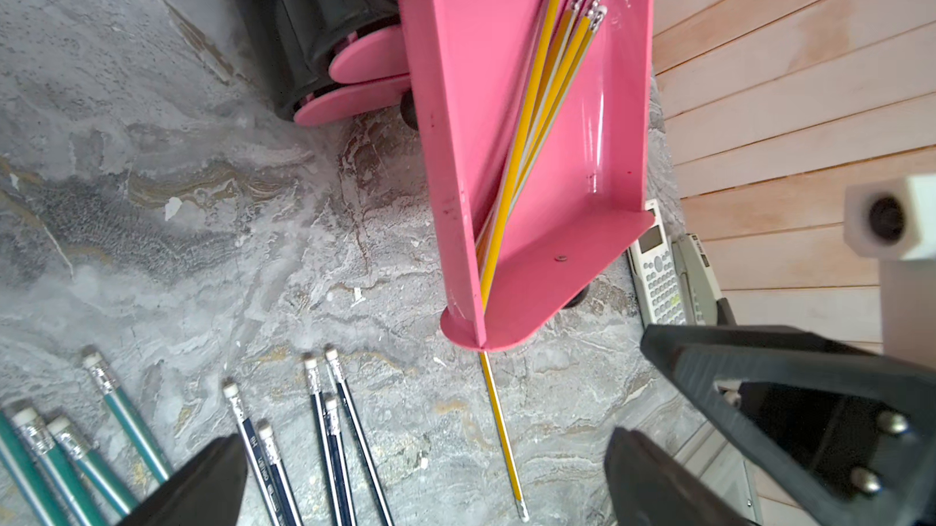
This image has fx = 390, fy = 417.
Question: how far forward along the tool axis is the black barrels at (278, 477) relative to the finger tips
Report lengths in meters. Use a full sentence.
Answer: The approach-axis offset between the TCP and the black barrels at (278, 477) is 0.072 m.

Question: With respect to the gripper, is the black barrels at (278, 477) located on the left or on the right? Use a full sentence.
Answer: To bring the tool in line with the black barrels at (278, 477), nudge it left.

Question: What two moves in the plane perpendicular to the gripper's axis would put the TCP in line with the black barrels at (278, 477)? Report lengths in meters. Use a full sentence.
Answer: Move the gripper 0.083 m to the left and 0.127 m down.

